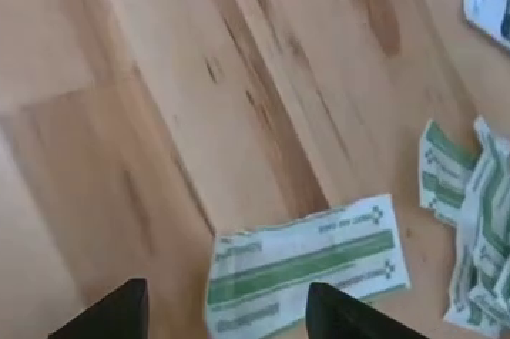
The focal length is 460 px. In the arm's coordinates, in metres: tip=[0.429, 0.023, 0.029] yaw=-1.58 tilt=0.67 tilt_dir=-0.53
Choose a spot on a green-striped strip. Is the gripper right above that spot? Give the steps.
Green-striped strip: pixel (262, 279)
Where the gripper would land: (202, 310)
Offset right in the image ≈ 0.020 m
Offset up in the image ≈ 0.009 m
Image right, in the arm's axes = (cos(yaw), sin(yaw)) = (cos(-1.58), sin(-1.58)) = (-0.009, -1.000)
Image up, in the arm's axes = (-sin(yaw), cos(yaw)) = (1.000, -0.009)
Move = offset right × image right + offset up × image up = 0.020 × (-0.009, -1.000) + 0.009 × (1.000, -0.009) = (0.009, -0.020) m
Target = tip + move = (0.429, 0.023) + (0.009, -0.020) = (0.438, 0.003) m
Distance to move = √(0.009² + (-0.020)²) = 0.022 m
Lined up (within 0.02 m)? 0.022 ≥ 0.02, so no
